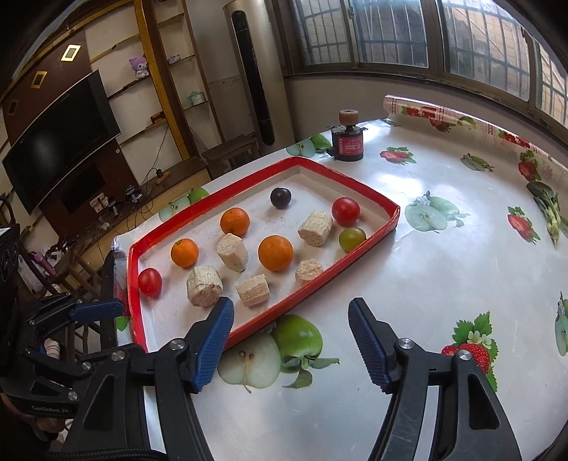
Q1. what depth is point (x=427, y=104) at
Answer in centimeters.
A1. Estimated at 36.2 cm.

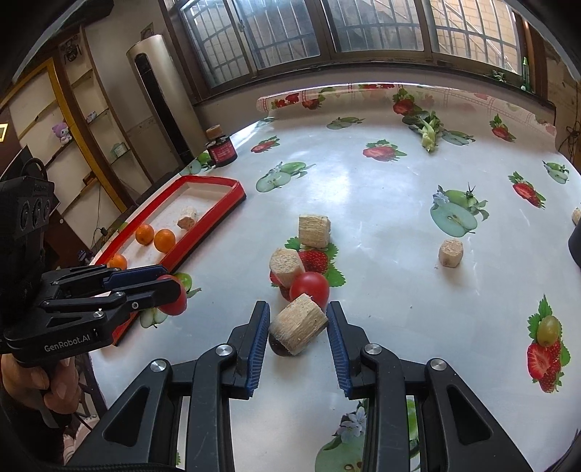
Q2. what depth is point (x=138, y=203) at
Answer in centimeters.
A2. Estimated at 136.4 cm.

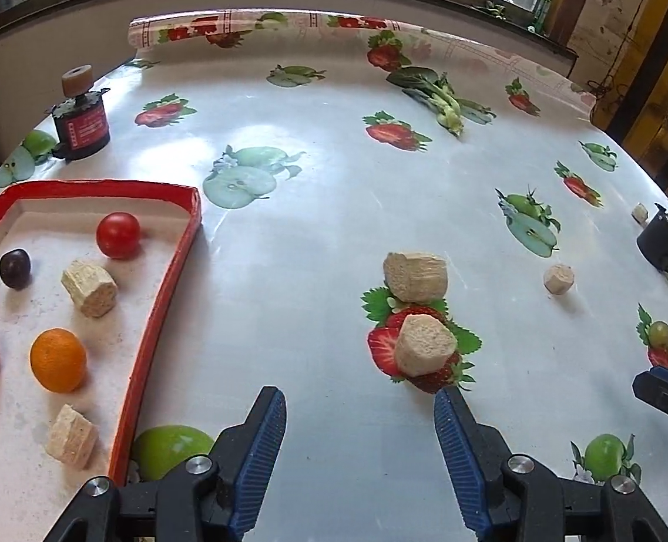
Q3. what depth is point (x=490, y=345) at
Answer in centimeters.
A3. Estimated at 22.0 cm.

